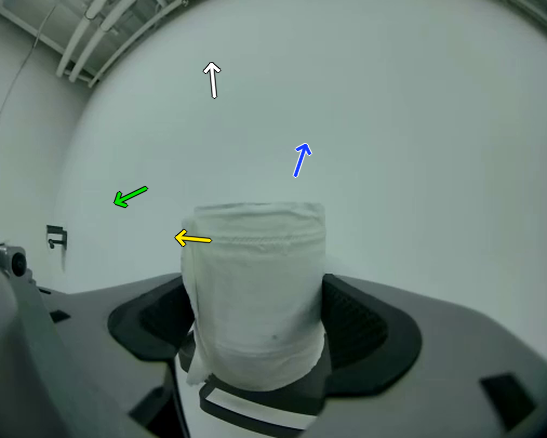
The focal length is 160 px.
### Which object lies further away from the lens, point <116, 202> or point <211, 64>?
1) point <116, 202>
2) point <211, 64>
1) point <116, 202>

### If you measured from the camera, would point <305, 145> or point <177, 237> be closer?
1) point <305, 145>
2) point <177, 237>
1) point <305, 145>

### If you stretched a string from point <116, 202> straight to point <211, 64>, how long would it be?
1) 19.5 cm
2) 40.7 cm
2) 40.7 cm

